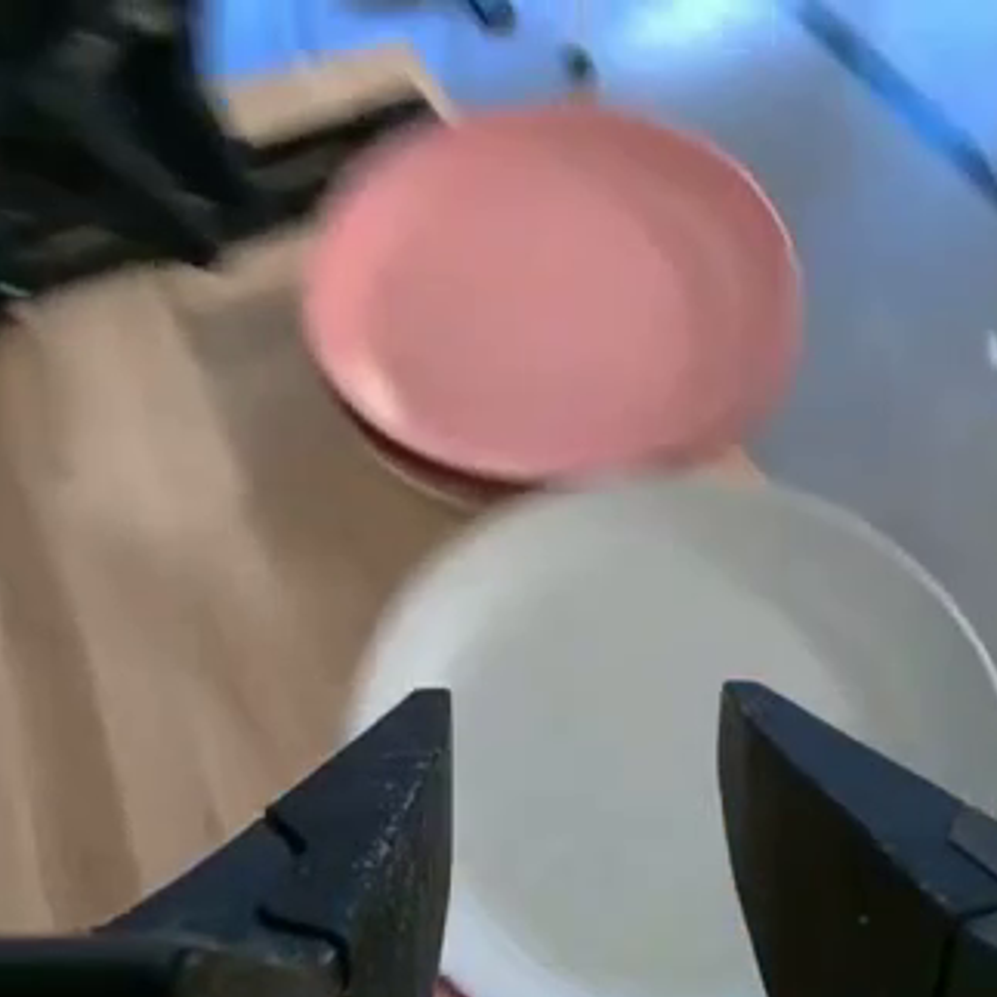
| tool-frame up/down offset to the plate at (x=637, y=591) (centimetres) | 7.9 down |
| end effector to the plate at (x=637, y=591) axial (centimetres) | 23.2 |
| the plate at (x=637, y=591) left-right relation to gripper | right |
